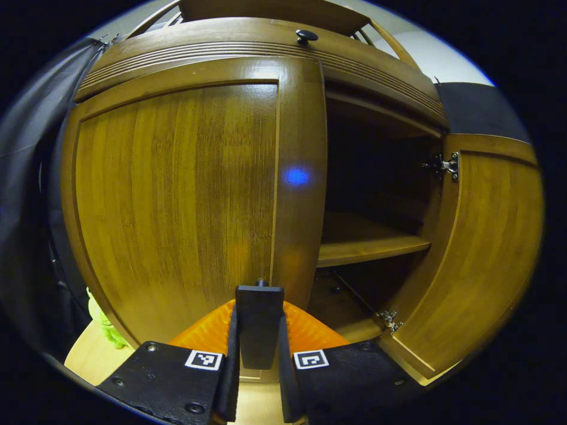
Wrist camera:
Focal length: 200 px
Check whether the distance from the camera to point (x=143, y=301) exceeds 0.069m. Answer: Yes.
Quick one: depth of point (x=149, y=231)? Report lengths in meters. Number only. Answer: 0.121
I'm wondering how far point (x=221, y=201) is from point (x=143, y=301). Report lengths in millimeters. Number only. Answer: 144
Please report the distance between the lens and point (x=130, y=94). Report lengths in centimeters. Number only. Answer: 8.3
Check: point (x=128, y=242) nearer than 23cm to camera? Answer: Yes.
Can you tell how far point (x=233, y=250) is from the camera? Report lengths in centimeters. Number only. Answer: 13.8
